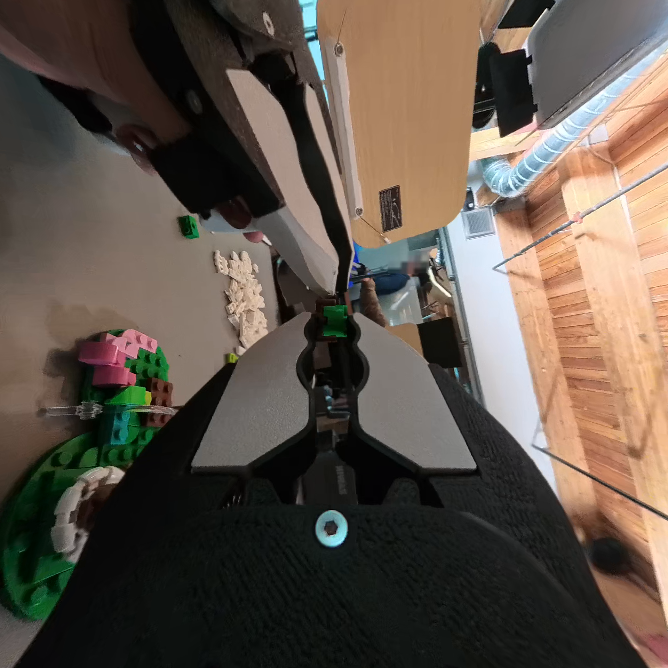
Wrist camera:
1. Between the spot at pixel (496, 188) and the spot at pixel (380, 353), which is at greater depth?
spot at pixel (496, 188)
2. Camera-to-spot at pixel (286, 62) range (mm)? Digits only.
114
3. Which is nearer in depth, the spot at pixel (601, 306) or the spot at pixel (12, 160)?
spot at pixel (12, 160)
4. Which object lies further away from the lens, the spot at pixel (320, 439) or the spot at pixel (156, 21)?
spot at pixel (320, 439)
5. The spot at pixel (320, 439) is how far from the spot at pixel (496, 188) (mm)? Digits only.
3451
